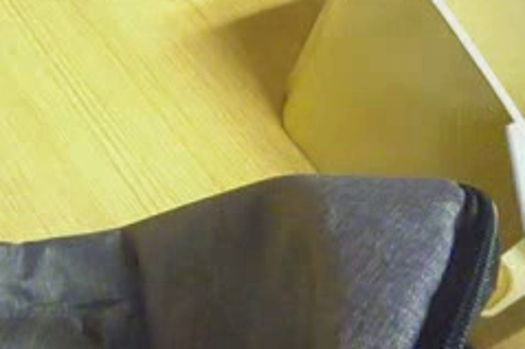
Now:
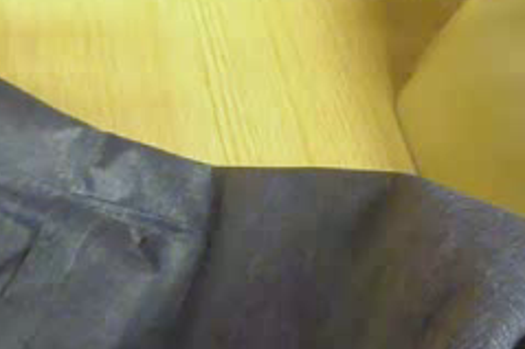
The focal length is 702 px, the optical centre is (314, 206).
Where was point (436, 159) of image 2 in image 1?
[347, 166]
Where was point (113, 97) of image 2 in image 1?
[30, 206]
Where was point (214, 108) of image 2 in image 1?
[135, 187]
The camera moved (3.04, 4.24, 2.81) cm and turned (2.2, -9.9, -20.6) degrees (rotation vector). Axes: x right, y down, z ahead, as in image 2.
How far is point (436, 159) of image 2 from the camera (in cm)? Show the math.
Match in image 1: (347, 166)
Lens distortion: too large to triangulate
Depth by eye ≈ 41.1 cm
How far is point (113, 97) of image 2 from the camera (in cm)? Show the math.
Match in image 1: (30, 206)
Lens distortion: too large to triangulate
Depth by eye ≈ 37.9 cm
